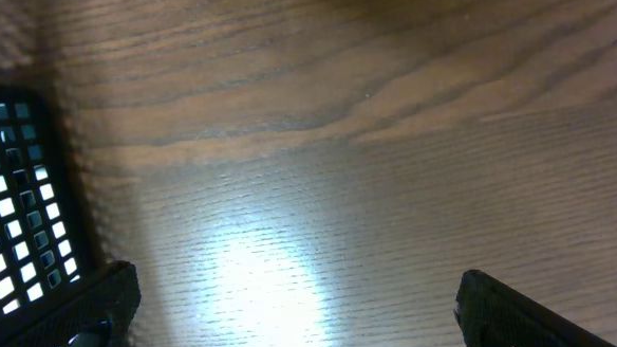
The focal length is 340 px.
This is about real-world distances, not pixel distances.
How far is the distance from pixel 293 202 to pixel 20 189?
153 mm

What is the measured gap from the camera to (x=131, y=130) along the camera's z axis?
0.214 meters

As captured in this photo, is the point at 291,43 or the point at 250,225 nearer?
the point at 291,43

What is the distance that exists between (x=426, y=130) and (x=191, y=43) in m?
0.151

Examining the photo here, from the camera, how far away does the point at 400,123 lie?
20.9 centimetres

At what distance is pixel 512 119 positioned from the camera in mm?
206

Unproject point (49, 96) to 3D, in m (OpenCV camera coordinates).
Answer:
(-0.166, -0.049, 0.210)

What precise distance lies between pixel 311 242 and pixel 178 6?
0.167 metres

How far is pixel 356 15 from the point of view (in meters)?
0.196

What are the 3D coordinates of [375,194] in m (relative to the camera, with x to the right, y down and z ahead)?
(0.042, 0.013, 0.219)

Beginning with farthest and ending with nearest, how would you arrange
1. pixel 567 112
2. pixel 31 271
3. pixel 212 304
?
pixel 212 304, pixel 567 112, pixel 31 271

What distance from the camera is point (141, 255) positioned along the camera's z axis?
23.3 cm

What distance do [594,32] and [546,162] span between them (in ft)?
0.247

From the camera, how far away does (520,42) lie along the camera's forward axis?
19.7 cm

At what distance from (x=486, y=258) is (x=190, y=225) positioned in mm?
195

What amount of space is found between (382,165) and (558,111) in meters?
0.106

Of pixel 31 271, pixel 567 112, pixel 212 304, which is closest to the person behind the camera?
pixel 31 271

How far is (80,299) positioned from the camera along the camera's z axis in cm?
7.4

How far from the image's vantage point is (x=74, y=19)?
20.0 centimetres

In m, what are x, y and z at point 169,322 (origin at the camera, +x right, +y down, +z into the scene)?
(-0.100, 0.107, 0.243)

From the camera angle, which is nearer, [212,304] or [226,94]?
[226,94]

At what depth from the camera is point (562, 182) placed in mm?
214
